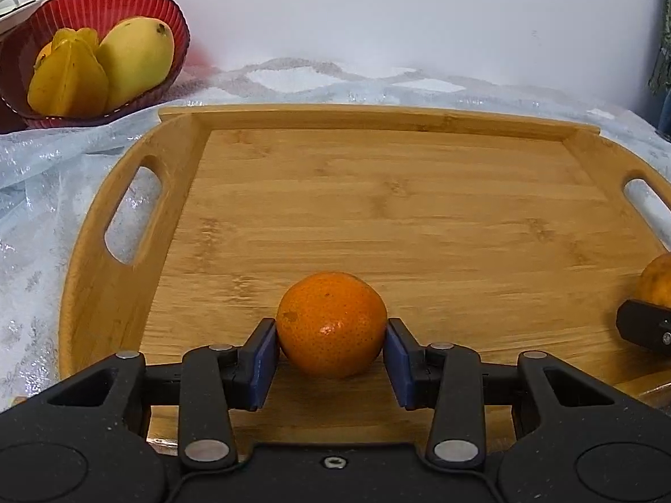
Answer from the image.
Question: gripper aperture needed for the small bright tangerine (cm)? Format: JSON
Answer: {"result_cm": 3.7}

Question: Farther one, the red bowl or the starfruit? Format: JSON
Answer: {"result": "red bowl"}

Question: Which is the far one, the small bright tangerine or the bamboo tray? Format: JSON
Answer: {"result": "bamboo tray"}

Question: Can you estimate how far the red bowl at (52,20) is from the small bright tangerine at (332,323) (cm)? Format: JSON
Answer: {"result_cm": 49.1}

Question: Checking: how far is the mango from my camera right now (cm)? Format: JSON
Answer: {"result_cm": 33.5}

